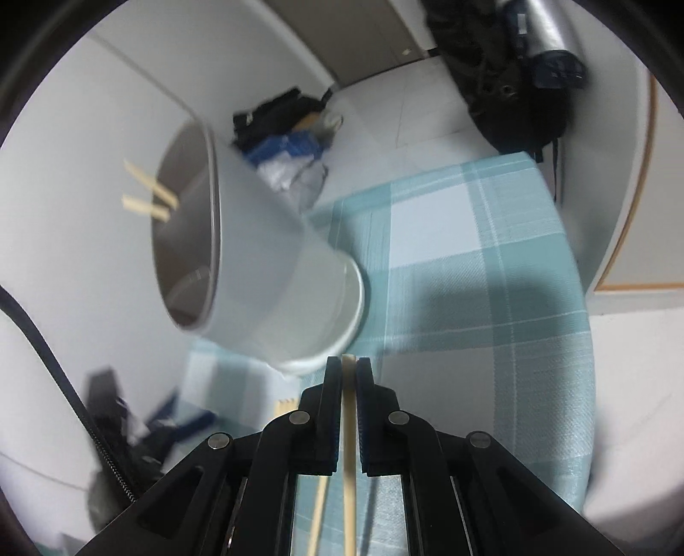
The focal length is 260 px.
<question>what is distance of the spot at x=556, y=238 to the camera
Use cm.</question>
<answer>13.6 cm</answer>
<question>I need to know which is nearer the camera, the spot at x=193, y=348 or the spot at x=213, y=442.</question>
<answer>The spot at x=213, y=442</answer>
<question>How far do you reckon the spot at x=193, y=348 is from the spot at x=143, y=344? Use cm.</question>
<answer>77.2 cm</answer>
<question>Estimate the camera's range to the spot at x=259, y=312. Use cm.</question>
<answer>14.3 cm</answer>
<question>distance from the spot at x=556, y=238 to the spot at x=213, y=442? Use cm.</question>
<answer>21.3 cm</answer>
